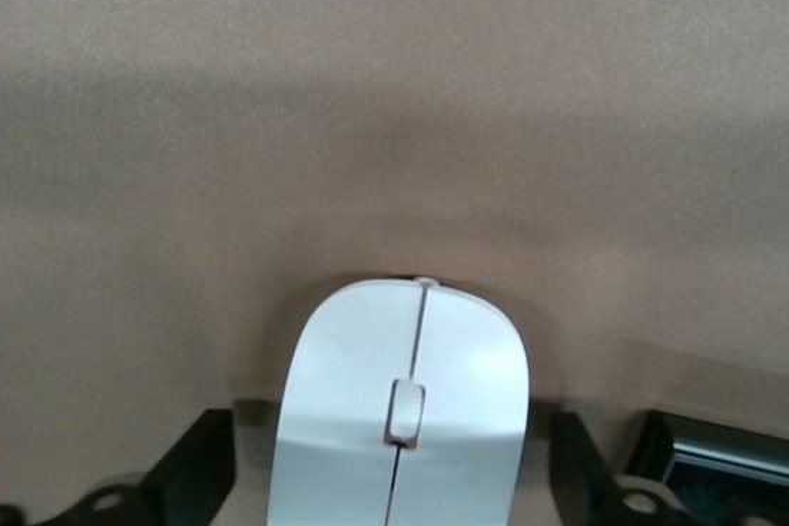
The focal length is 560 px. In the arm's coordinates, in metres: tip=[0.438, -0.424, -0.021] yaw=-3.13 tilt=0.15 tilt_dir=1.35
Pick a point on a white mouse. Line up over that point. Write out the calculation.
White mouse: pixel (401, 439)
Where the gripper would land: (392, 446)
Gap right in the picture ~ 0.006 m
Gap up in the picture ~ 0.028 m
Picture right, in the arm's axes = (cos(yaw), sin(yaw)) = (cos(-3.13), sin(-3.13)) = (-1.000, -0.012)
Picture up, in the arm's axes = (-sin(yaw), cos(yaw)) = (0.012, -1.000)
Move = gap right * picture right + gap up * picture up = 0.006 * (-1.000, -0.012) + 0.028 * (0.012, -1.000) = (-0.006, -0.028) m
Goal = tip + move = (0.438, -0.424) + (-0.006, -0.028) = (0.432, -0.452) m
Distance to move = sqrt((-0.006)**2 + (-0.028)**2) = 0.029 m
Lined up before the move (within 0.02 m)? 0.029 >= 0.02, so no
